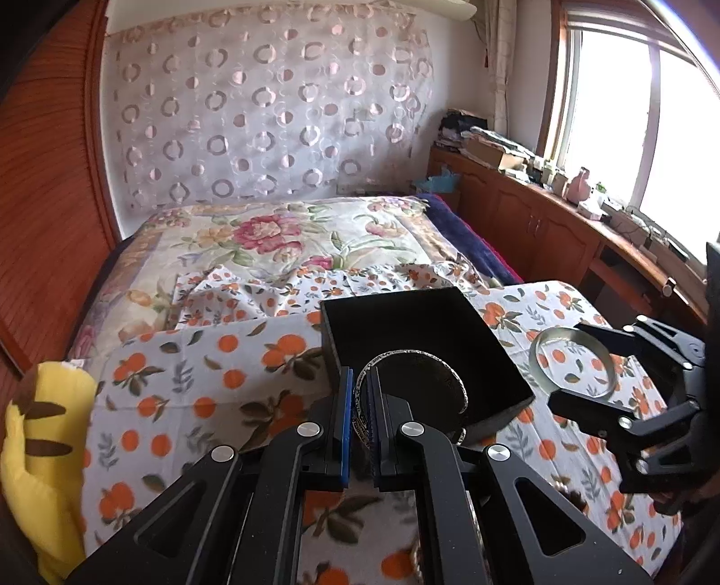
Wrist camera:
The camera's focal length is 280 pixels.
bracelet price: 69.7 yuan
Quick check: how far is the spot at pixel [188, 250] from the open black box at [432, 329]?
Answer: 36.1 inches.
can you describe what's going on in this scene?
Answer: black gripper jaws are holding a thin silvery ring-shaped band near an open black box on a cloth with an orange fruit print. another gripper on the right has a pale ring by its jaws. behind them there's a bed with a flowery cover, a wooden cabinet with clutter on top and a bright window.
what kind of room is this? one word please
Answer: bedroom
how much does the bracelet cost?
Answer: 69.7 yuan
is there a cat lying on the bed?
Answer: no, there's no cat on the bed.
Check: the floral bedspread at [279, 239] nearer than 30 inches to camera? Return a boolean.
Answer: False
